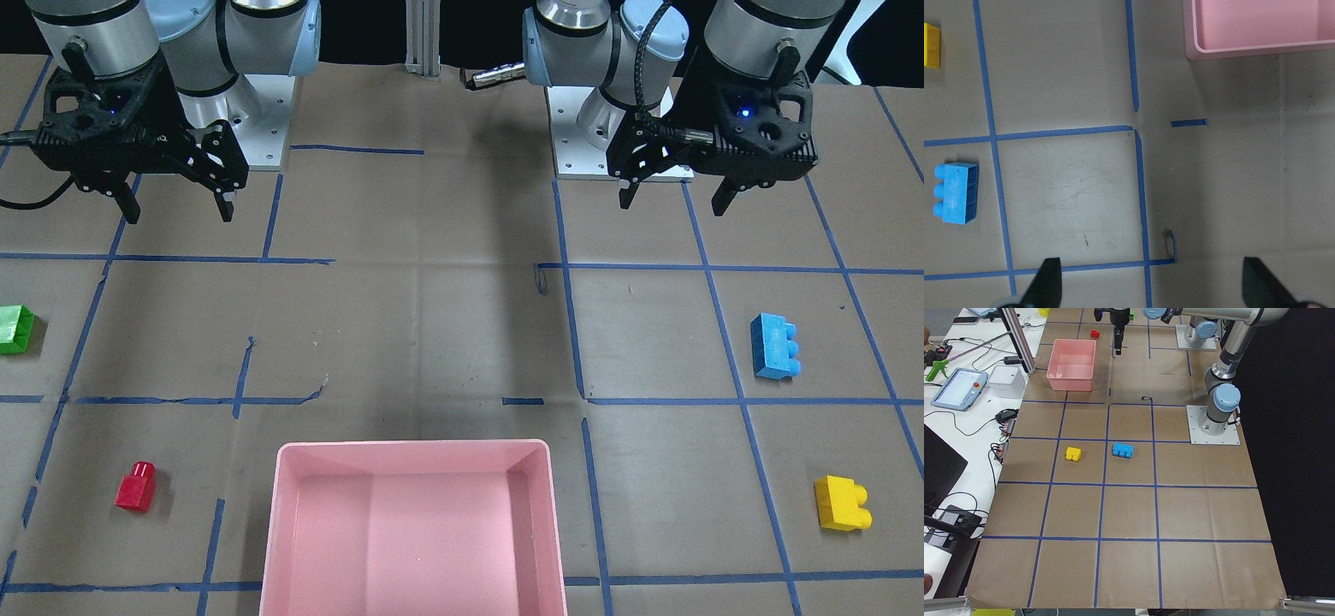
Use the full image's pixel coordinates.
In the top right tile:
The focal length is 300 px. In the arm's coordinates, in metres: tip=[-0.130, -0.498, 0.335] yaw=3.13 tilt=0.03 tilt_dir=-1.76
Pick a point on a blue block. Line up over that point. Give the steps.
Blue block: pixel (956, 191)
Where the gripper would land: (1138, 172)
Error right in the image: about -0.293 m
Error up in the image: about -0.022 m
Image right, in the arm's axes = (cos(yaw), sin(yaw)) = (cos(3.13), sin(3.13)) = (-1.000, 0.012)
Image up, in the arm's axes = (-sin(yaw), cos(yaw)) = (-0.012, -1.000)
Move = error right * image right + error up * image up = -0.293 * (-1.000, 0.012) + (-0.022) * (-0.012, -1.000) = (0.293, 0.018) m
New position = tip + move = (-0.130, -0.498) + (0.293, 0.018) = (0.163, -0.480) m
Length of the move = sqrt(0.293^2 + 0.018^2) = 0.294 m
Already lined up (within 0.02 m)? 0.294 >= 0.02, so no
